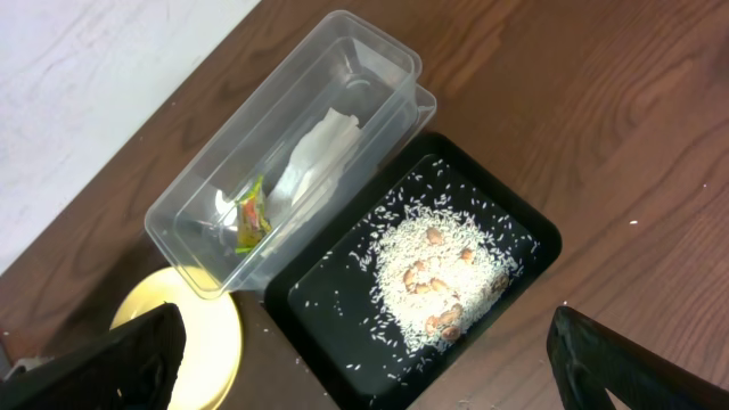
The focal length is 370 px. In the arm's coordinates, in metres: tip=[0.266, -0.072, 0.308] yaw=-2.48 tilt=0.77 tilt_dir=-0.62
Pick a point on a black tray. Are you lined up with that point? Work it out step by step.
Black tray: pixel (322, 283)
Spot straight below the gripper: (443, 322)
Offset right in the image ≈ -0.134 m
Offset up in the image ≈ 0.043 m
Image right, in the arm's axes = (cos(yaw), sin(yaw)) = (cos(-2.48), sin(-2.48)) = (-0.789, -0.614)
Image up, in the arm's axes = (-sin(yaw), cos(yaw)) = (0.614, -0.789)
Move = offset right × image right + offset up × image up = -0.134 × (-0.789, -0.614) + 0.043 × (0.614, -0.789) = (0.132, 0.048) m
New position = tip + move = (0.266, -0.072) + (0.132, 0.048) = (0.398, -0.024) m
Distance to move = √(0.132² + 0.048²) = 0.140 m
Lined up (within 0.02 m)? 0.140 ≥ 0.02, so no
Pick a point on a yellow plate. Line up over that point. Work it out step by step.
Yellow plate: pixel (213, 328)
Spot straight below the gripper: (443, 322)
Offset right in the image ≈ -0.271 m
Offset up in the image ≈ -0.009 m
Image right, in the arm's axes = (cos(yaw), sin(yaw)) = (cos(-2.48), sin(-2.48)) = (-0.789, -0.614)
Image up, in the arm's axes = (-sin(yaw), cos(yaw)) = (0.614, -0.789)
Move = offset right × image right + offset up × image up = -0.271 × (-0.789, -0.614) + (-0.009) × (0.614, -0.789) = (0.208, 0.173) m
New position = tip + move = (0.266, -0.072) + (0.208, 0.173) = (0.474, 0.101) m
Distance to move = √(0.208² + 0.173²) = 0.271 m
Lined up before moving (within 0.02 m)? 0.271 ≥ 0.02, so no
